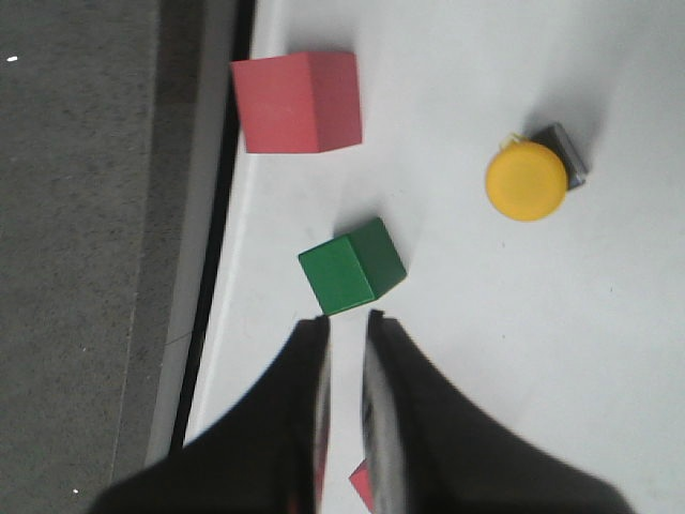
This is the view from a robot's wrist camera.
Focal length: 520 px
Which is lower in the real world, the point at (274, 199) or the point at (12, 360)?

The point at (274, 199)

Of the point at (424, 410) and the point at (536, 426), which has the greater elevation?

The point at (424, 410)

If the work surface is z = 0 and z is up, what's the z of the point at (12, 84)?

Roughly 9.1 centimetres

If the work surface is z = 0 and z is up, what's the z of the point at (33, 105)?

Roughly 9.1 centimetres

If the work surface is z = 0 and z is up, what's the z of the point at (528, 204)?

Roughly 7.1 centimetres

